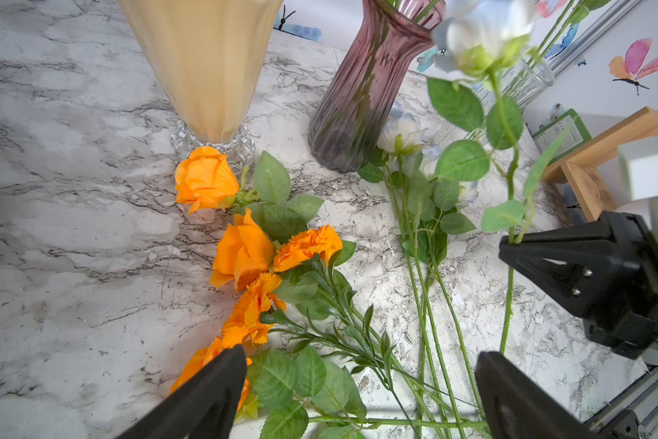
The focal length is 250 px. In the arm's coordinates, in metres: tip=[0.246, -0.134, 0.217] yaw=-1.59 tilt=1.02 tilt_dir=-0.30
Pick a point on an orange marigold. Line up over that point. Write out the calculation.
Orange marigold: at (320, 241)
Spot straight below the gripper: (286, 363)
Offset right in the image ≈ 0.012 m
Offset up in the image ≈ 0.097 m
Image right, in the arm's axes = (cos(yaw), sin(yaw)) = (cos(-1.59), sin(-1.59)) = (-0.019, -1.000)
Image up, in the arm's axes = (-sin(yaw), cos(yaw)) = (1.000, -0.019)
Move = offset right × image right + offset up × image up = 0.012 × (-0.019, -1.000) + 0.097 × (1.000, -0.019) = (0.097, -0.014) m
New position = tip + move = (0.246, -0.134) + (0.097, -0.014) = (0.343, -0.148) m
Distance to move = √(0.097² + (-0.014)²) = 0.098 m
Already lined up (within 0.02 m)? 0.098 ≥ 0.02, so no
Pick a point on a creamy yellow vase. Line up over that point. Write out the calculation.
Creamy yellow vase: at (201, 34)
Spot straight below the gripper: (286, 363)
Offset right in the image ≈ -0.102 m
Offset up in the image ≈ 0.179 m
Image right, in the arm's axes = (cos(yaw), sin(yaw)) = (cos(-1.59), sin(-1.59)) = (-0.019, -1.000)
Image up, in the arm's axes = (-sin(yaw), cos(yaw)) = (1.000, -0.019)
Move = offset right × image right + offset up × image up = -0.102 × (-0.019, -1.000) + 0.179 × (1.000, -0.019) = (0.181, 0.099) m
New position = tip + move = (0.246, -0.134) + (0.181, 0.099) = (0.427, -0.035) m
Distance to move = √(0.181² + 0.099²) = 0.206 m
Already lined up (within 0.02 m)? 0.206 ≥ 0.02, so no
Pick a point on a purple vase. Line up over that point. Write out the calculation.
Purple vase: at (347, 122)
Spot straight below the gripper: (286, 363)
Offset right in the image ≈ 0.032 m
Offset up in the image ≈ 0.249 m
Image right, in the arm's axes = (cos(yaw), sin(yaw)) = (cos(-1.59), sin(-1.59)) = (-0.019, -1.000)
Image up, in the arm's axes = (-sin(yaw), cos(yaw)) = (1.000, -0.019)
Move = offset right × image right + offset up × image up = 0.032 × (-0.019, -1.000) + 0.249 × (1.000, -0.019) = (0.248, -0.037) m
New position = tip + move = (0.246, -0.134) + (0.248, -0.037) = (0.494, -0.171) m
Distance to move = √(0.248² + (-0.037)²) = 0.251 m
Already lined up (within 0.02 m)? 0.251 ≥ 0.02, so no
